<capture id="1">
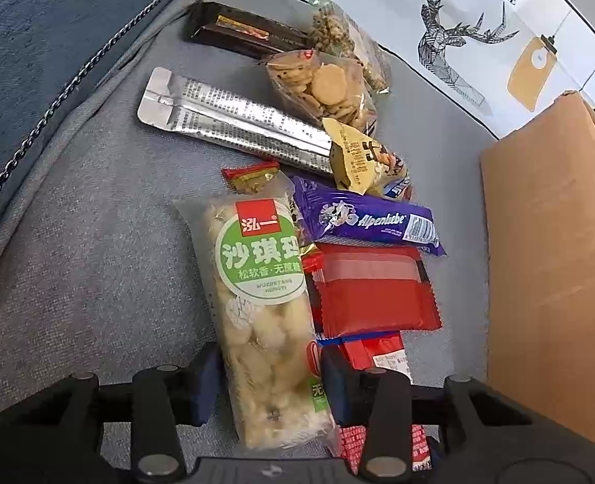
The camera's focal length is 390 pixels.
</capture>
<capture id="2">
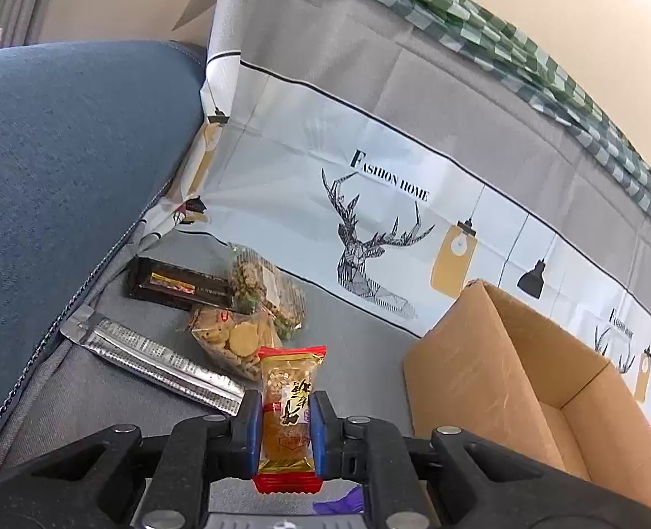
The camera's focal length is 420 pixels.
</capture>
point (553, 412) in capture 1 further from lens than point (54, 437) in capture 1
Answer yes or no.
yes
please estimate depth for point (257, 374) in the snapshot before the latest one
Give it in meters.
~0.135 m
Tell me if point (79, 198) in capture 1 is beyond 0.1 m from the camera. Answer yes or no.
yes
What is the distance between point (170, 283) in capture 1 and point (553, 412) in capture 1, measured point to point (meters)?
~0.234 m
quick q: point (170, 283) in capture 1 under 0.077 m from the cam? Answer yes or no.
no
